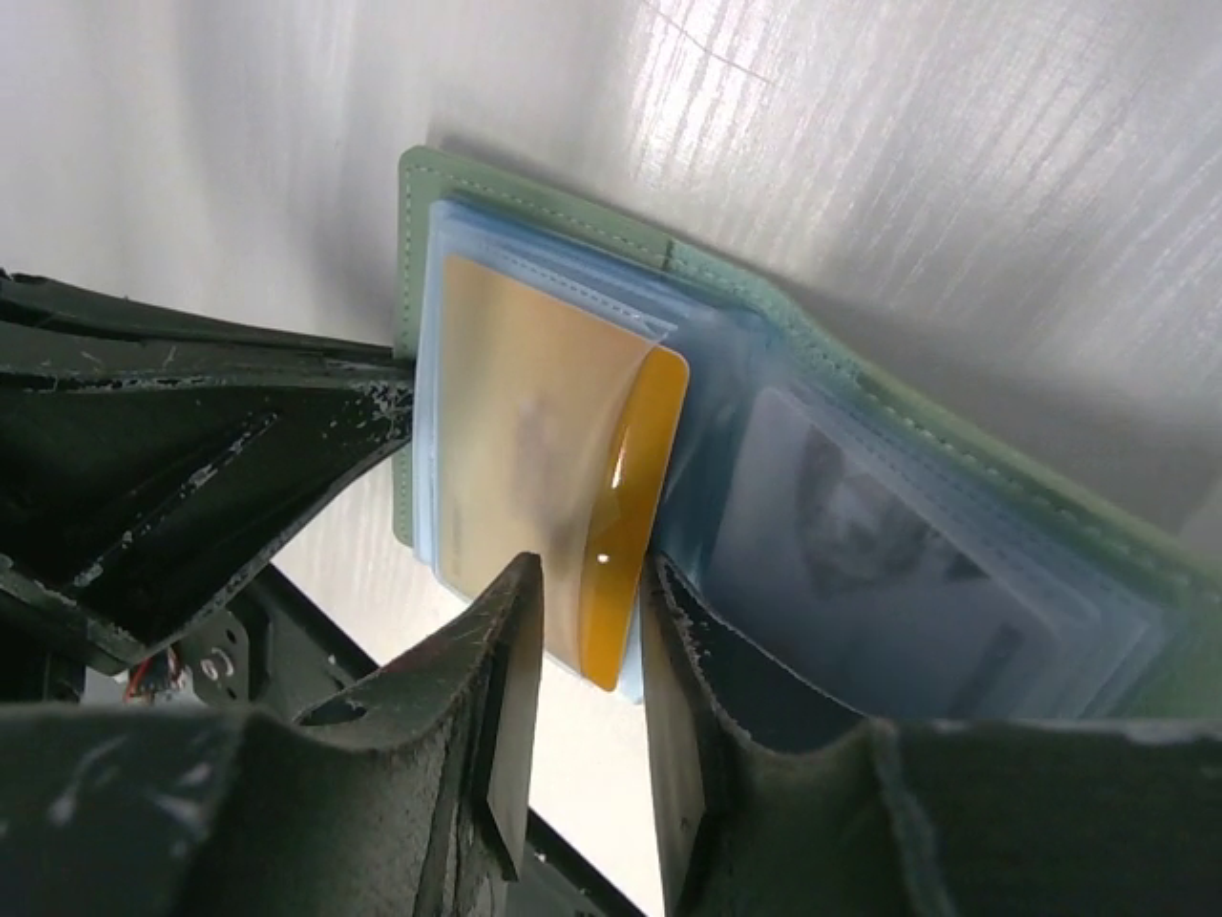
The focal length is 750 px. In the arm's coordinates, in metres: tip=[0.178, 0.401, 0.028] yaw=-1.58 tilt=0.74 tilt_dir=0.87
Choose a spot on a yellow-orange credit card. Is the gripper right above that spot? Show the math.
Yellow-orange credit card: pixel (554, 459)
Where the gripper would land: (592, 566)
Error right in the image: about -0.007 m
Error up in the image: about 0.022 m
Image right, in the arm's axes = (cos(yaw), sin(yaw)) = (cos(-1.58), sin(-1.58)) = (-0.009, -1.000)
Image up, in the arm's axes = (-sin(yaw), cos(yaw)) = (1.000, -0.009)
Move = error right * image right + error up * image up = -0.007 * (-0.009, -1.000) + 0.022 * (1.000, -0.009) = (0.022, 0.007) m
Target = tip + move = (0.178, 0.401) + (0.022, 0.007) = (0.200, 0.408) m
Length of the move = sqrt(0.022^2 + 0.007^2) = 0.023 m
Lined up (within 0.02 m)? 0.023 >= 0.02, so no
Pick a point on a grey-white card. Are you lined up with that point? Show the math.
Grey-white card: pixel (860, 526)
Where the gripper would land: (592, 566)
Error right in the image: about 0.049 m
Error up in the image: about 0.022 m
Image right, in the arm's axes = (cos(yaw), sin(yaw)) = (cos(-1.58), sin(-1.58)) = (-0.009, -1.000)
Image up, in the arm's axes = (-sin(yaw), cos(yaw)) = (1.000, -0.009)
Move = error right * image right + error up * image up = 0.049 * (-0.009, -1.000) + 0.022 * (1.000, -0.009) = (0.022, -0.049) m
Target = tip + move = (0.178, 0.401) + (0.022, -0.049) = (0.200, 0.352) m
Length of the move = sqrt(0.022^2 + (-0.049)^2) = 0.054 m
Lined up (within 0.02 m)? 0.054 >= 0.02, so no
